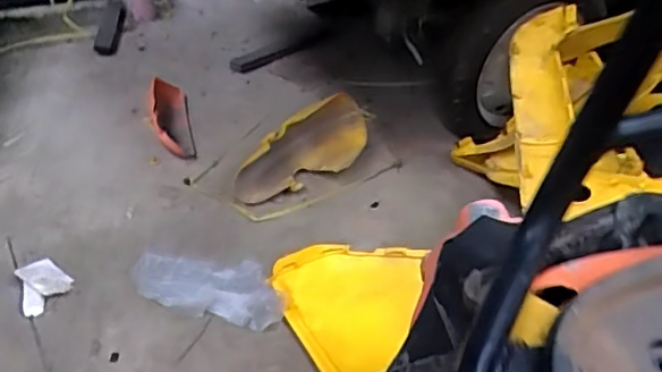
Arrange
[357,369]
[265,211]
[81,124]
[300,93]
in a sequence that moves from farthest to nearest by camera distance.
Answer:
[300,93] > [81,124] > [265,211] > [357,369]

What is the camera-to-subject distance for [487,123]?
1.58 metres

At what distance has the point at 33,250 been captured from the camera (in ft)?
3.91

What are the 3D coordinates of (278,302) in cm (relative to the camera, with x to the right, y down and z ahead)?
(-8.7, 19.1, 103.7)

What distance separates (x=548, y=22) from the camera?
1.43m

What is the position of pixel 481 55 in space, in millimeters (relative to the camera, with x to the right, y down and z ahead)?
(365, -319, 1537)

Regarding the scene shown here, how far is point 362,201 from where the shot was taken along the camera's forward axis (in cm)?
122.0

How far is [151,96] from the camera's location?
152.2 cm

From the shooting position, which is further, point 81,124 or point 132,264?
point 81,124

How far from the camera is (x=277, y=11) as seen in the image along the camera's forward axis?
1854 mm

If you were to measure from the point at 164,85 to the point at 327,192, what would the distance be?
0.53 m

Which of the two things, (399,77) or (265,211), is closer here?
(265,211)

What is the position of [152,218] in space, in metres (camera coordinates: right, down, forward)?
(-0.346, 0.063, 1.224)

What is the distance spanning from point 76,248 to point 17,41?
33.87 inches

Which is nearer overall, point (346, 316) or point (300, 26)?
point (346, 316)

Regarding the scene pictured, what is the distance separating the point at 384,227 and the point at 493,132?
512mm

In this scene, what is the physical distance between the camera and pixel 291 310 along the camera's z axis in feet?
3.39

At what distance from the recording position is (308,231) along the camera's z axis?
1221 mm

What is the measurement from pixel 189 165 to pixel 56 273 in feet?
1.10

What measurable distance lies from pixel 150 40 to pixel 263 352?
1.03 m

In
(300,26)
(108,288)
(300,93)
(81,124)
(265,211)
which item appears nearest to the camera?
(108,288)

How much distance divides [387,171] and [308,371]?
0.55m

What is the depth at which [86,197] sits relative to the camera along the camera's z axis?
1.26 metres
